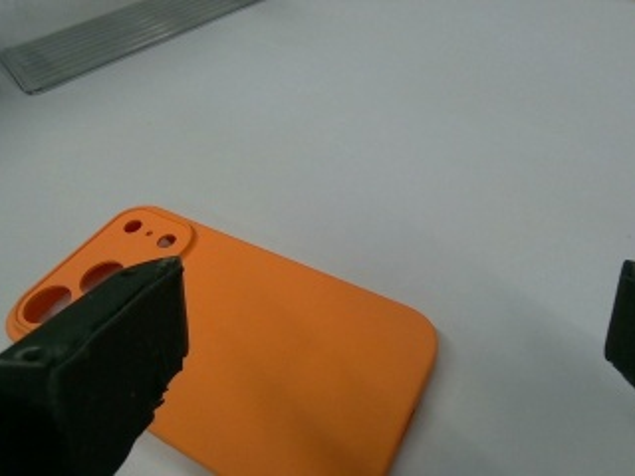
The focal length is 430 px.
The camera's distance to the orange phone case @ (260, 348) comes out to 0.144 m.
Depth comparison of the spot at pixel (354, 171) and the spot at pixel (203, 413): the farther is the spot at pixel (354, 171).
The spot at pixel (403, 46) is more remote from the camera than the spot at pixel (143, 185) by 0.059 m.
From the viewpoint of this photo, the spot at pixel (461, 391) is 0.136 m away.
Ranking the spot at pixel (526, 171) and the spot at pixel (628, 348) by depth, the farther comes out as the spot at pixel (526, 171).
